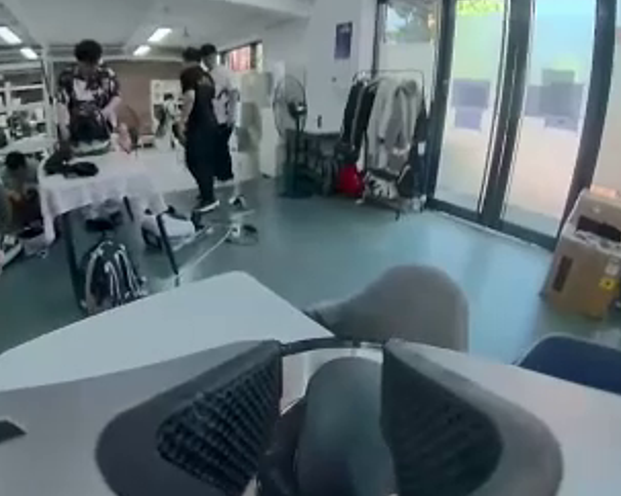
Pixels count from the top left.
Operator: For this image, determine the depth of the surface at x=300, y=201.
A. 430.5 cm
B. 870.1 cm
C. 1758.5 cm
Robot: A. 430.5 cm
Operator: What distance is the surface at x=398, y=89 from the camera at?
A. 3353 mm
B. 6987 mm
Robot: A. 3353 mm
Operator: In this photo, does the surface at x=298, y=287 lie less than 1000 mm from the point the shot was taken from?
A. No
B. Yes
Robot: A. No
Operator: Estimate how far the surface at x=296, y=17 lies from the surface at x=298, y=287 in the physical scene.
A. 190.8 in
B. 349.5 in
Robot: A. 190.8 in
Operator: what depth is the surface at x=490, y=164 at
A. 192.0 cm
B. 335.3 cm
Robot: B. 335.3 cm
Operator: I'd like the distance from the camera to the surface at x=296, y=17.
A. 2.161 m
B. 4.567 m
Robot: B. 4.567 m
